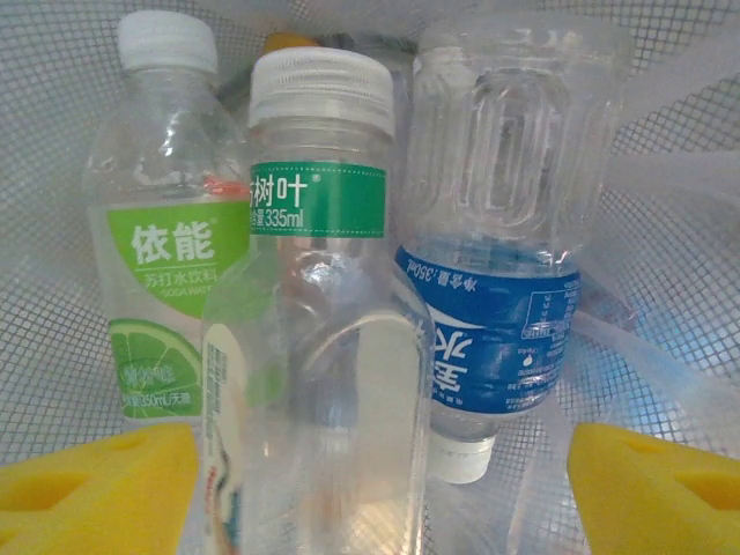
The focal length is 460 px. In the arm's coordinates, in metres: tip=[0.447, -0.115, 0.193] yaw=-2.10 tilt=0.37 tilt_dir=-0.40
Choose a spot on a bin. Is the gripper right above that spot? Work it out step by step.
Bin: at (46, 383)
Spot straight below the gripper: (396, 313)
Offset right in the image ≈ -0.219 m
Offset up in the image ≈ -0.046 m
Image right, in the arm's axes = (cos(yaw), sin(yaw)) = (cos(-2.10), sin(-2.10)) = (-0.505, -0.863)
Image up, in the arm's axes = (-sin(yaw), cos(yaw)) = (0.863, -0.505)
Move = offset right · image right + offset up · image up = -0.219 · (-0.505, -0.863) + (-0.046) · (0.863, -0.505) = (0.071, 0.212) m
Target = tip + move = (0.447, -0.115) + (0.071, 0.212) = (0.518, 0.097) m
Distance to move = √(0.071² + 0.212²) = 0.224 m
Lined up (within 0.02 m)? 0.224 ≥ 0.02, so no
